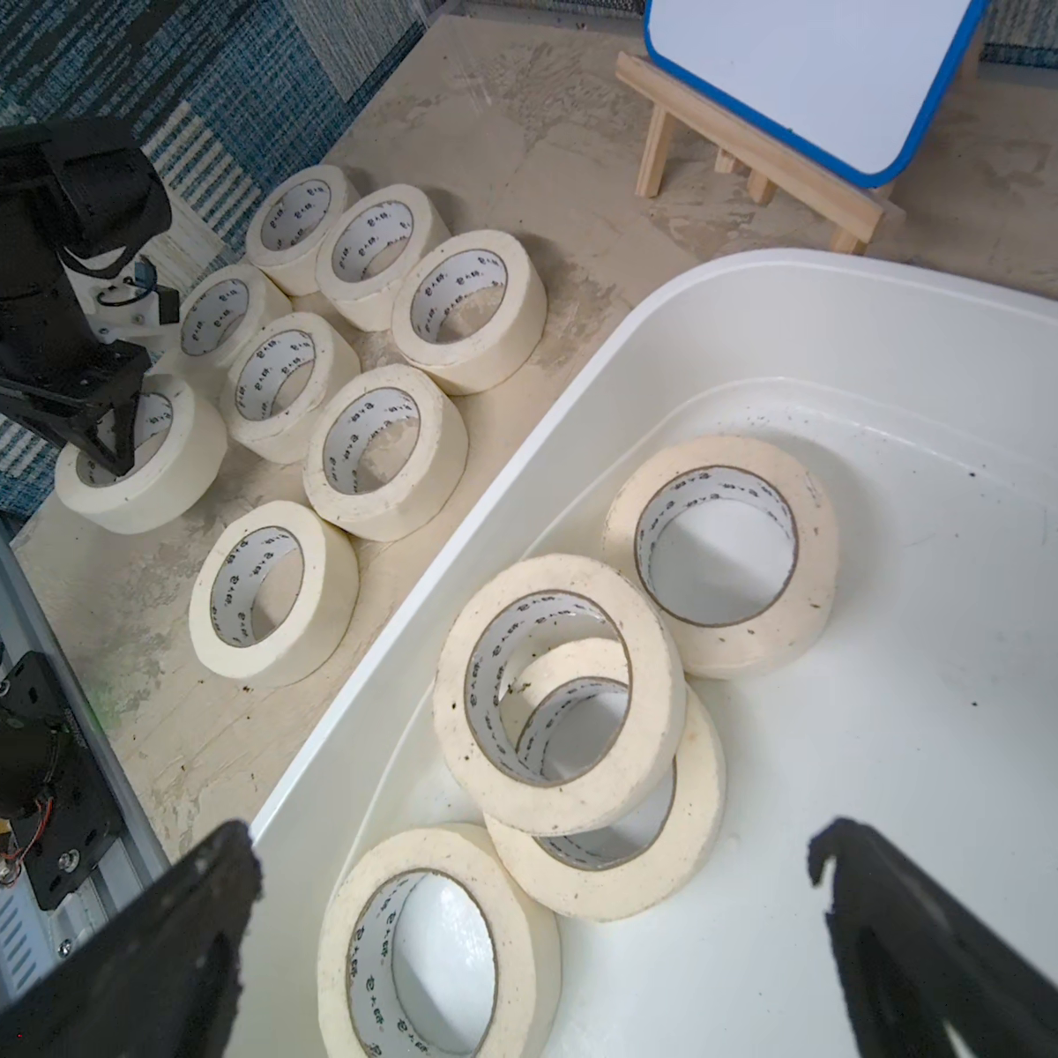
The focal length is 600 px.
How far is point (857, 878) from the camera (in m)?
0.087
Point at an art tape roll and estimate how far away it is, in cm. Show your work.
Position in the image: (714, 468)
Endpoints: (662, 451), (805, 649)
Apparent size = sqrt((805 - 662)^2 + (649 - 451)^2) = 244 px
True size: about 12.1 cm
Depth = focal length * true size / apparent size = 600 * 12.1 / 244 = 29.8 cm
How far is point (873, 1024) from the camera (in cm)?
8.3
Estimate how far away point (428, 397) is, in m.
0.421
